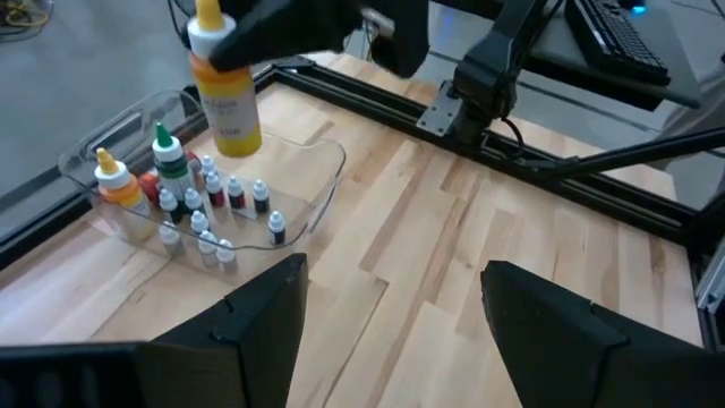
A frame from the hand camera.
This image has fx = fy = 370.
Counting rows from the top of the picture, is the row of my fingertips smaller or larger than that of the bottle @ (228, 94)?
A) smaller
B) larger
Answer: B
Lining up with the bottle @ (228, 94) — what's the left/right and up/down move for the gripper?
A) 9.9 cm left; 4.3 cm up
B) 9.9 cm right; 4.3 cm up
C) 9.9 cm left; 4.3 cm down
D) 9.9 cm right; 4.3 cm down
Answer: A
